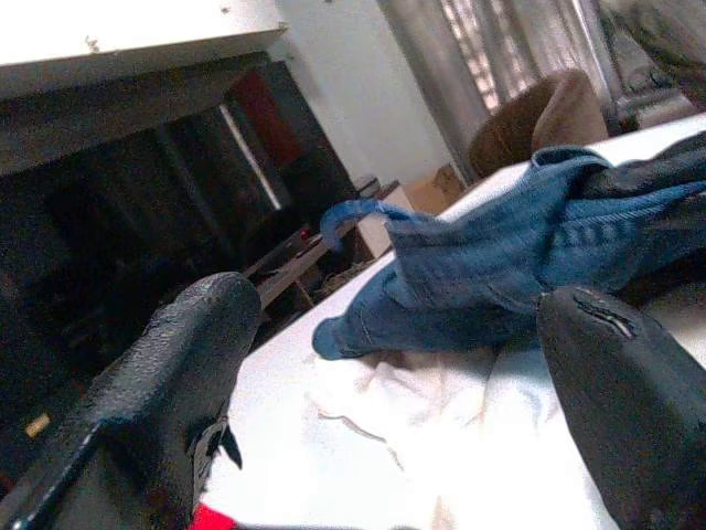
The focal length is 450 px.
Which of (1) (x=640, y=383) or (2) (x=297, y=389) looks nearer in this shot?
(1) (x=640, y=383)

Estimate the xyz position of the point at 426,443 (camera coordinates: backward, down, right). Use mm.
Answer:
(-274, 109, 42)

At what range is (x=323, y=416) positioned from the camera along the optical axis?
413 mm

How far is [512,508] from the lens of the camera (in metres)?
0.194

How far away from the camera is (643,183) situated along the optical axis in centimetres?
21.0

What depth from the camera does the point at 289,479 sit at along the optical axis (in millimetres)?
356

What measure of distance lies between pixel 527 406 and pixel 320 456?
18.7cm

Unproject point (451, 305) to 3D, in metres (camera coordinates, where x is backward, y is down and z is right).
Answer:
(-0.300, 0.027, 0.062)

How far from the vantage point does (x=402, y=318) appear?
353mm

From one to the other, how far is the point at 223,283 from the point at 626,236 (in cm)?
20.1

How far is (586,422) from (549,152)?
0.797 ft

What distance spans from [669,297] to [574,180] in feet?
0.360

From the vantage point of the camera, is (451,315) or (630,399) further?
(451,315)

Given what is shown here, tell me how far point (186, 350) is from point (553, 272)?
21.7 cm

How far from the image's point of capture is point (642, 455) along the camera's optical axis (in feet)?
0.215

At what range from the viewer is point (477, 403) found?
0.897 ft

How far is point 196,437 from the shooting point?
72mm

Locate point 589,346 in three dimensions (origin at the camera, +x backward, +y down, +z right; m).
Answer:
(-0.079, 0.014, 0.041)

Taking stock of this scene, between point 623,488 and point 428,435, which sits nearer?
point 623,488

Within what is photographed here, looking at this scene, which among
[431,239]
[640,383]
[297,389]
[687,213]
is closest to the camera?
[640,383]

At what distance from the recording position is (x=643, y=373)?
0.214ft

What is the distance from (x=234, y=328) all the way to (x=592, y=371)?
67 millimetres

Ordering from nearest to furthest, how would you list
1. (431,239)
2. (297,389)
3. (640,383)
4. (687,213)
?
(640,383) < (687,213) < (431,239) < (297,389)
